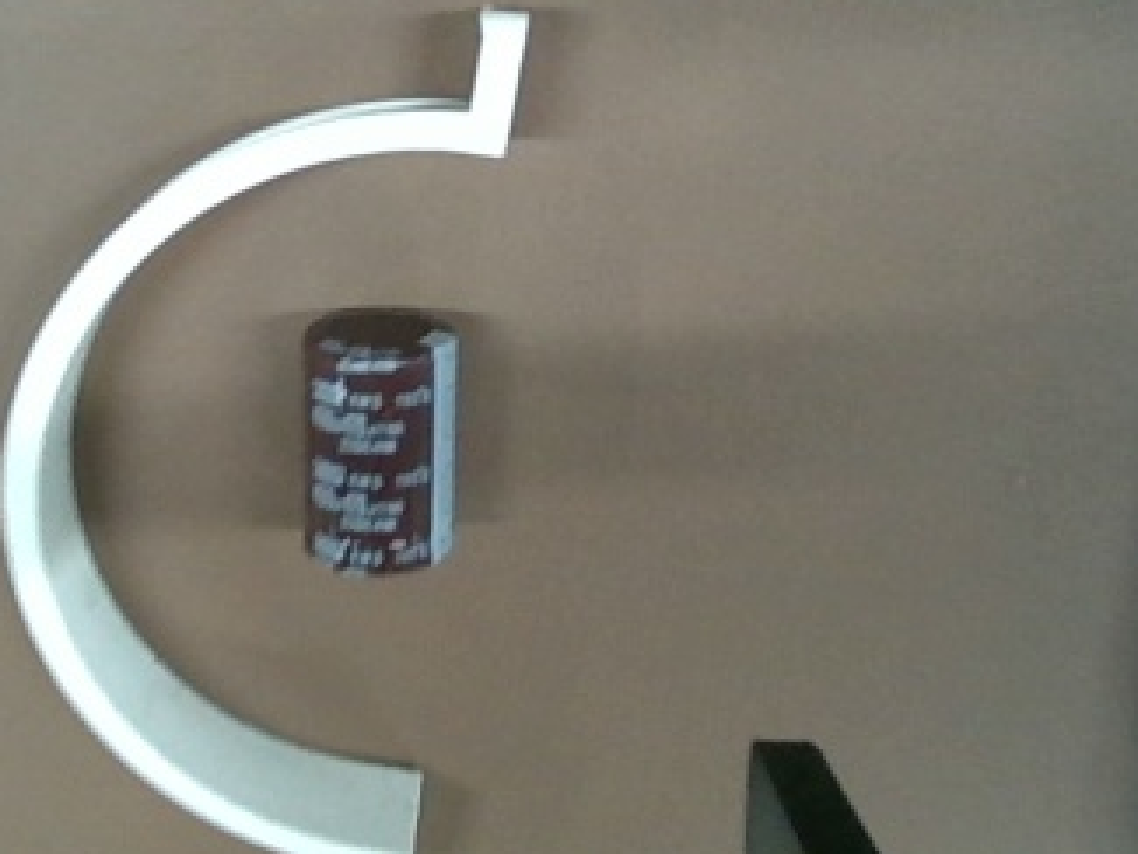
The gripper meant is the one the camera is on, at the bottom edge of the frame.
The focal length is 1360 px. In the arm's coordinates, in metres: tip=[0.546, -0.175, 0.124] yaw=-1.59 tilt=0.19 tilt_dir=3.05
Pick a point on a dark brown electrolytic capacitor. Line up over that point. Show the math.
Dark brown electrolytic capacitor: at (376, 446)
Spot straight below the gripper: (383, 487)
Error right in the image ≈ -0.001 m
Error up in the image ≈ 0.009 m
Image right, in the arm's axes = (cos(yaw), sin(yaw)) = (cos(-1.59), sin(-1.59)) = (-0.019, -1.000)
Image up, in the arm's axes = (-sin(yaw), cos(yaw)) = (1.000, -0.019)
Move = error right × image right + error up × image up = -0.001 × (-0.019, -1.000) + 0.009 × (1.000, -0.019) = (0.009, 0.001) m
Goal = tip + move = (0.546, -0.175) + (0.009, 0.001) = (0.555, -0.174) m
Distance to move = √(0.009² + 0.001²) = 0.009 m
Lined up before the move (within 0.02 m)? 0.009 < 0.02, so yes
